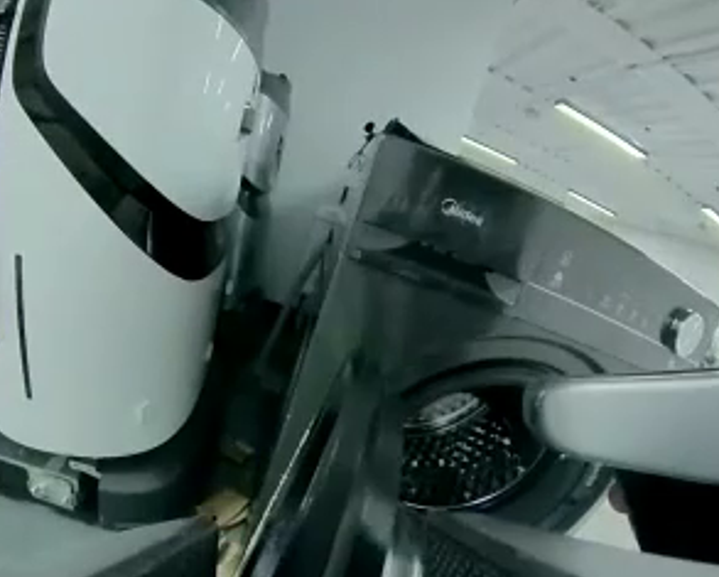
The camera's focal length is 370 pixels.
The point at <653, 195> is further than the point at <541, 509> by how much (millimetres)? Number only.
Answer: 4106
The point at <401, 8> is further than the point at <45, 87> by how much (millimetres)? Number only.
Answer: 1212
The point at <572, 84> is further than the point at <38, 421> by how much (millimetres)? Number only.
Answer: 2867
